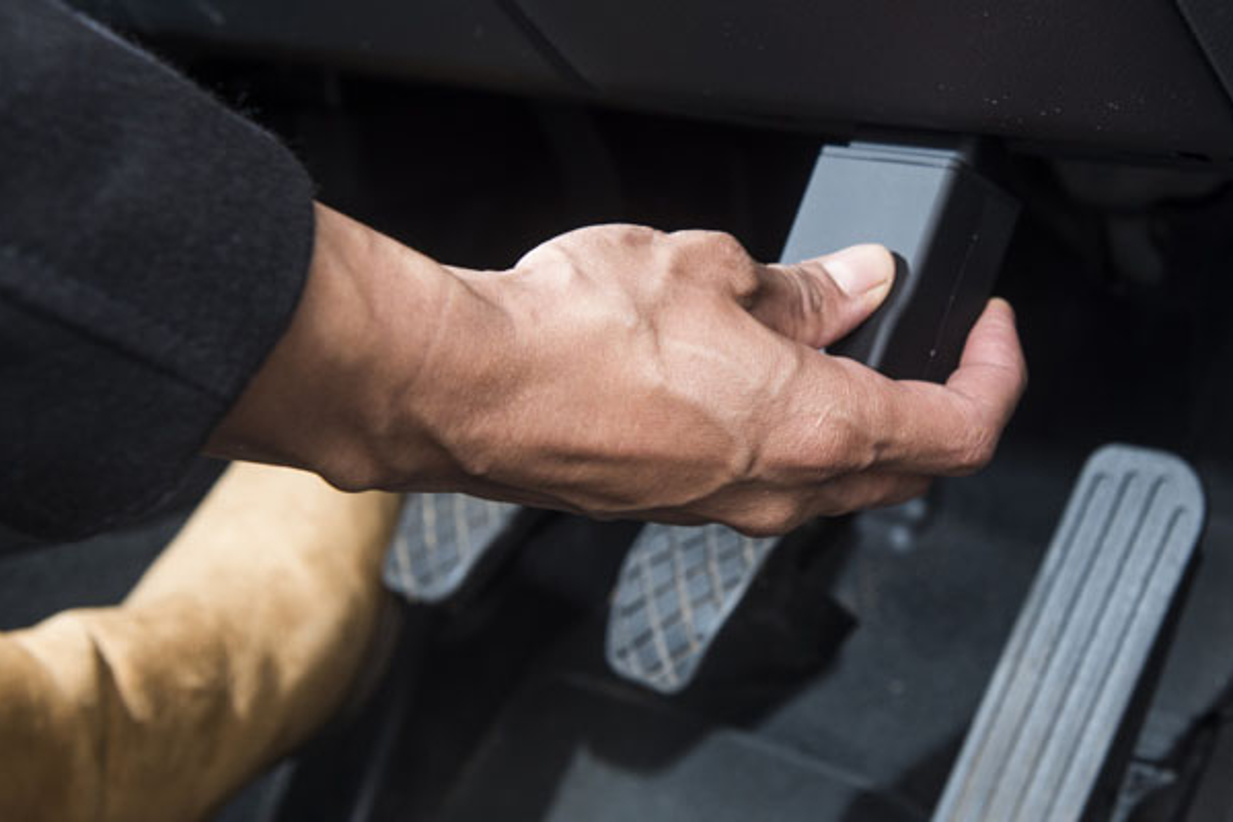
Relative to the camera, the brake pedal located at [677, 601] sits at a depth of 61.1 cm.
Of the two, the black box device and the spot at pixel [1108, 356], the farther is the spot at pixel [1108, 356].
The spot at pixel [603, 251] and the brake pedal located at [677, 601] are 24.7 cm apart.
In the depth comparison of the spot at pixel [1227, 290] and the spot at pixel [765, 401], the closer one is the spot at pixel [765, 401].
The distance between the camera and the spot at pixel [603, 251] comes out to 38.7 cm.
